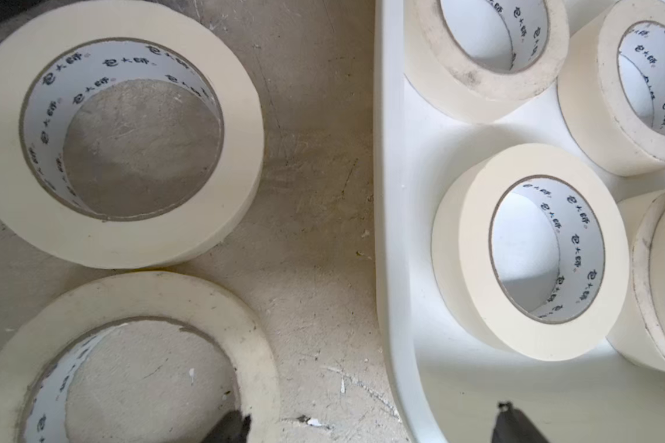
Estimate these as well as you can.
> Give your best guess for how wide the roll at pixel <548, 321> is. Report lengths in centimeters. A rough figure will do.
Roughly 12 cm.
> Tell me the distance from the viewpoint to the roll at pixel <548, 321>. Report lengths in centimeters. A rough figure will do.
About 22 cm.
